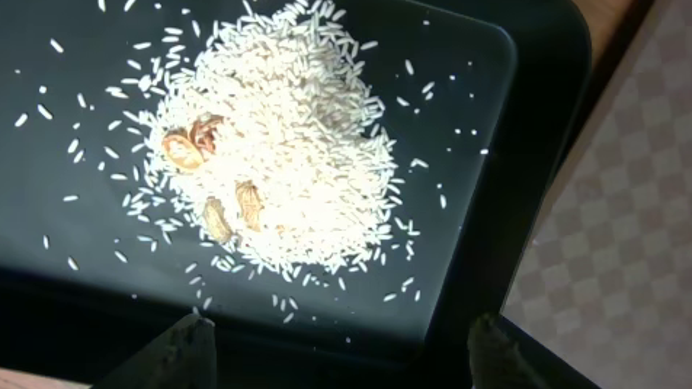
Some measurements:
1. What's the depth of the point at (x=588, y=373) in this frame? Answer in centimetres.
about 24.2 cm
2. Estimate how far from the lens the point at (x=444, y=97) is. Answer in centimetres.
about 20.1 cm
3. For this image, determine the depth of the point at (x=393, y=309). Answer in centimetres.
about 22.7 cm
